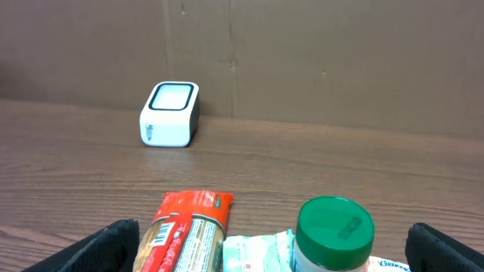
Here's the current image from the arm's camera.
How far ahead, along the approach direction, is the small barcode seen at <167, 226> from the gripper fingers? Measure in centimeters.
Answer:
Approx. 15.0 centimeters.
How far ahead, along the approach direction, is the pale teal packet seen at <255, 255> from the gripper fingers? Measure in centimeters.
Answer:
Approx. 13.0 centimeters.
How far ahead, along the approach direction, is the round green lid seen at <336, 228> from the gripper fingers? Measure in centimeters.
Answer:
Approx. 10.7 centimeters.
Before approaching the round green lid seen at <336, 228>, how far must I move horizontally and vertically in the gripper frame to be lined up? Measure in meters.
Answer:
To line the gripper up with the round green lid seen at <336, 228> in its own frame, it should move 0.052 meters right and 0.097 meters down.
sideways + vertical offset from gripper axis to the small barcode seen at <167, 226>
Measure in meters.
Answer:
Aligning the claw with the small barcode seen at <167, 226> in the end effector's frame takes 0.109 meters left and 0.136 meters down.
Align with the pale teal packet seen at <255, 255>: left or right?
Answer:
Left, no doubt.
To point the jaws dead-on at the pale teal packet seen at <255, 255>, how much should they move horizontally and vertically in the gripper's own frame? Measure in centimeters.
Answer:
The gripper should go 1.7 centimeters left and 15.4 centimeters down.
